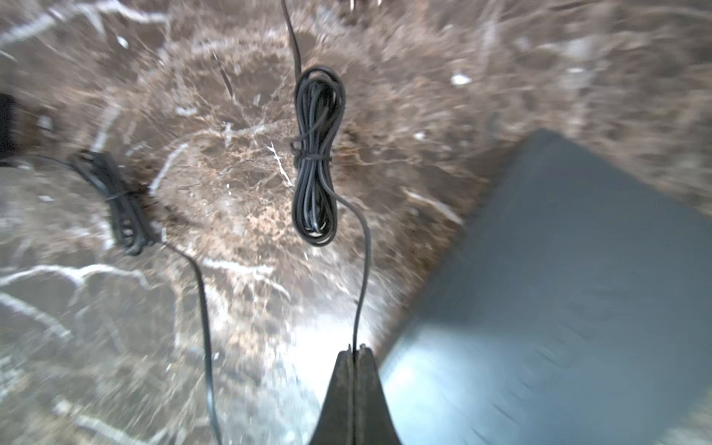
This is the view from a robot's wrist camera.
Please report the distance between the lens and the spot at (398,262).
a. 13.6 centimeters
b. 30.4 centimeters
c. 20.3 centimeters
a. 13.6 centimeters

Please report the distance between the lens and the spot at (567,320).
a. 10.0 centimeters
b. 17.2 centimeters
a. 10.0 centimeters

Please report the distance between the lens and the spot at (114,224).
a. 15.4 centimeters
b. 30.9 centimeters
a. 15.4 centimeters

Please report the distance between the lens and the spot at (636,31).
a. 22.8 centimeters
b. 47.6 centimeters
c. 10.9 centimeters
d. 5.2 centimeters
c. 10.9 centimeters

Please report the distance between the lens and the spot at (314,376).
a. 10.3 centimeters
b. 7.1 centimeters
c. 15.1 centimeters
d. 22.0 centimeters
c. 15.1 centimeters

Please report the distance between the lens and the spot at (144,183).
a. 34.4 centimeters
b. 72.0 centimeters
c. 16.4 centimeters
c. 16.4 centimeters

